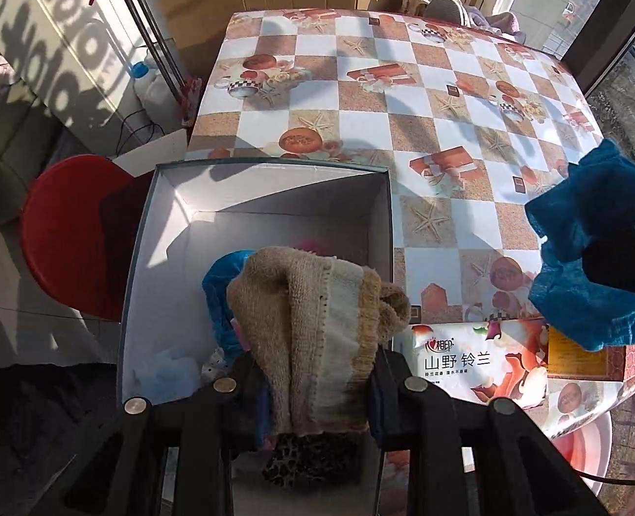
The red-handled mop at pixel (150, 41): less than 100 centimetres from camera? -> yes
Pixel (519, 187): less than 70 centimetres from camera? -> yes
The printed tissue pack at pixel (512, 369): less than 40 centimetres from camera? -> yes
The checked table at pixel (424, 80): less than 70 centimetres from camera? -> yes
